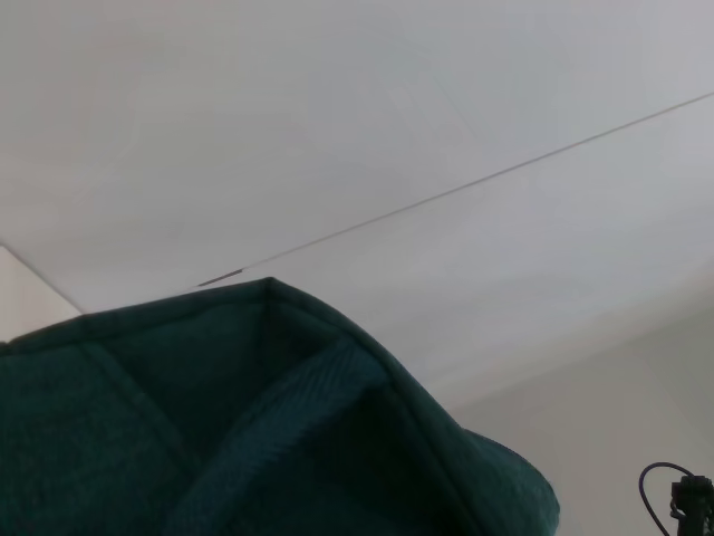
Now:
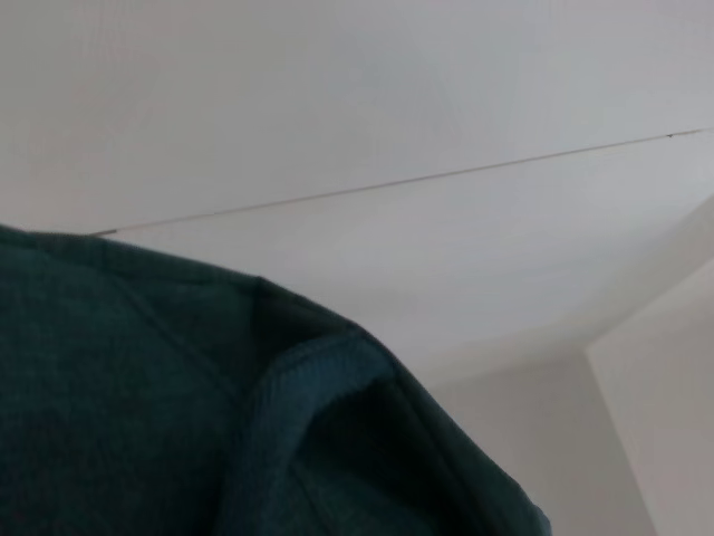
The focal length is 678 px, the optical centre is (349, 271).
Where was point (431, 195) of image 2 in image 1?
[537, 178]
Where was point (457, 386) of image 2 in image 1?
[597, 359]
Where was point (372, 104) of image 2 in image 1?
[463, 105]
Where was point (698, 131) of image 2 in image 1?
out of view
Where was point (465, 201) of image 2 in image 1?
[575, 177]
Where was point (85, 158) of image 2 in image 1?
[206, 211]
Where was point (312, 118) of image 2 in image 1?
[407, 131]
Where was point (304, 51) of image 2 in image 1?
[389, 72]
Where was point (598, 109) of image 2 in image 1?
[703, 58]
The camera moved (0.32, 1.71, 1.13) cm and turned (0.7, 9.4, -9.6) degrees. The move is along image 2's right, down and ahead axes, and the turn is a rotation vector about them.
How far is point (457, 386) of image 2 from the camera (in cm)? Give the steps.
Same point in image 1: (597, 359)
Lens distortion: small
With the camera's turn undone = (597, 359) rotated by (-0.7, -9.4, 9.6) degrees = (460, 393)
Shift in y = 393 - 386 = 7 px, too small to triangulate
Depth ≈ 185.6 cm
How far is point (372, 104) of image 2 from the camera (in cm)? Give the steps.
Same point in image 1: (463, 105)
Lens distortion: small
With the camera's turn undone = (463, 105) rotated by (-0.7, -9.4, 9.6) degrees = (376, 128)
Shift in y = 128 - 104 = 24 px
Pixels from centre = 128 - 271 = -143 px
Depth = (focal length * move down - pixels from centre * move ahead) / shift = (678 * 1.71 - (-143) * 1.13) / 24 = (1159.38 - (-161.59)) / 24 = 1320.97 / 24 = 55.0 cm
